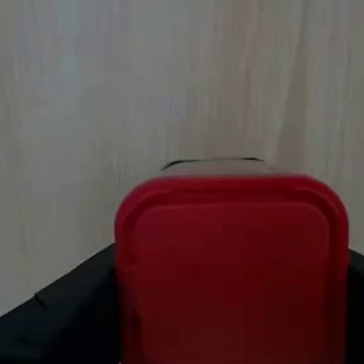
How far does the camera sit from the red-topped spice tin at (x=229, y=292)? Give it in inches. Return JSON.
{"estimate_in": 3.3}
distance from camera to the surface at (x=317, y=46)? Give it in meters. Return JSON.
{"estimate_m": 0.299}
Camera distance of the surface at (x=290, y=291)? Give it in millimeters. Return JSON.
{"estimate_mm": 83}
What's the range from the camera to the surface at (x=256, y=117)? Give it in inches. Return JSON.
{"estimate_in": 12.0}
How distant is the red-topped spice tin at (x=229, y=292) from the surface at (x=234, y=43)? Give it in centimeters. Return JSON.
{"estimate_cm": 24.9}
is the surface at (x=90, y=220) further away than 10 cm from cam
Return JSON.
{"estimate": true}
